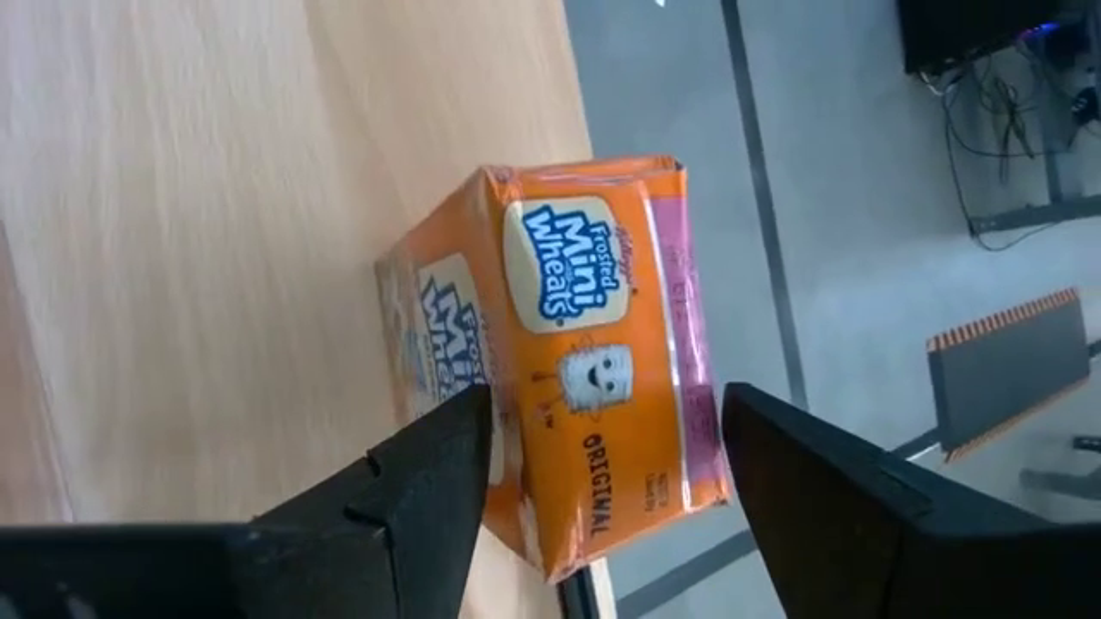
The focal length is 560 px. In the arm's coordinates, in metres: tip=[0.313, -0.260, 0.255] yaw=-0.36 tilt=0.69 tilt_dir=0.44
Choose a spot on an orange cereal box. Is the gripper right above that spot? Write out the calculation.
Orange cereal box: pixel (584, 344)
Spot straight below the gripper: (614, 404)
Error right in the picture ≈ -0.015 m
Error up in the picture ≈ 0.011 m
Picture right, in the arm's axes = (cos(yaw), sin(yaw)) = (cos(-0.36), sin(-0.36)) = (0.936, -0.352)
Picture up, in the arm's axes = (-sin(yaw), cos(yaw)) = (0.352, 0.936)
Move = error right × picture right + error up × picture up = -0.015 × (0.936, -0.352) + 0.011 × (0.352, 0.936) = (-0.010, 0.016) m
New position = tip + move = (0.313, -0.260) + (-0.010, 0.016) = (0.303, -0.244) m
Length of the move = √((-0.010)² + 0.016²) = 0.019 m
Lined up (within 0.02 m)? 0.019 < 0.02, so yes
